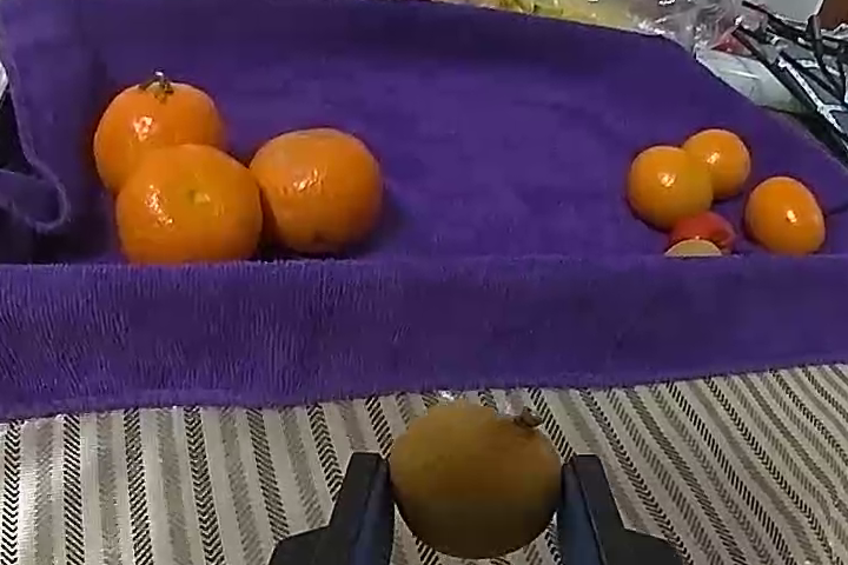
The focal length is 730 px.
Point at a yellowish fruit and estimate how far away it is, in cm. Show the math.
Location: (475, 492)
Edge pixels: (391, 479), (560, 479)
Size in pixels = 560 − 391 = 169 px
Real size ≈ 2.7 cm
Depth = focal length × real size / size in pixels = 730 × 2.7 / 169 = 11.7 cm
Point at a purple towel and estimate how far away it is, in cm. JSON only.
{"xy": [485, 134], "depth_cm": 30.8}
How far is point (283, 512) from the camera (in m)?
0.156
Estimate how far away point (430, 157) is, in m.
0.283
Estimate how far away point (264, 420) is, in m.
0.175
